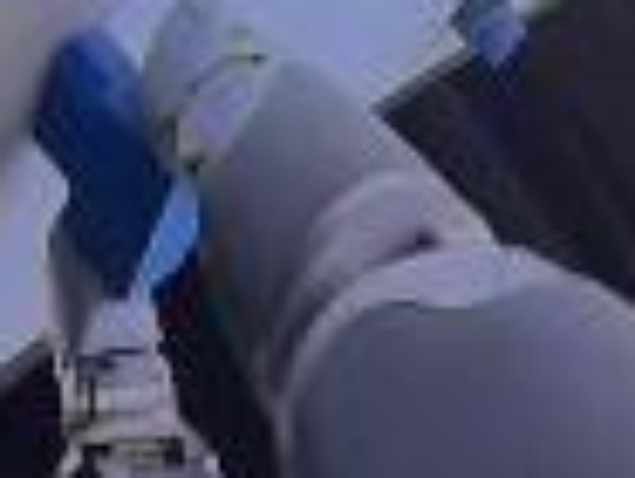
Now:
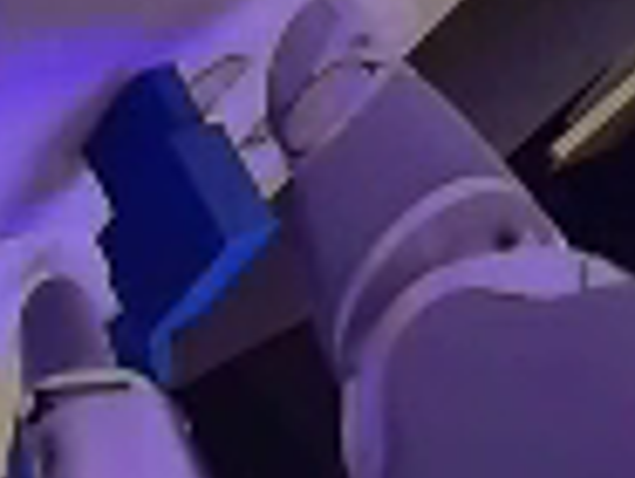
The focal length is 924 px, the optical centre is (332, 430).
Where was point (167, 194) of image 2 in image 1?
moved
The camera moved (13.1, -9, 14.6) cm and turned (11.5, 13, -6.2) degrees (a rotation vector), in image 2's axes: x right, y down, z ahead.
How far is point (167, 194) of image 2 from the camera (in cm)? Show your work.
Match in image 1: it moved, so can't triangulate
Depth ≈ 12.9 cm
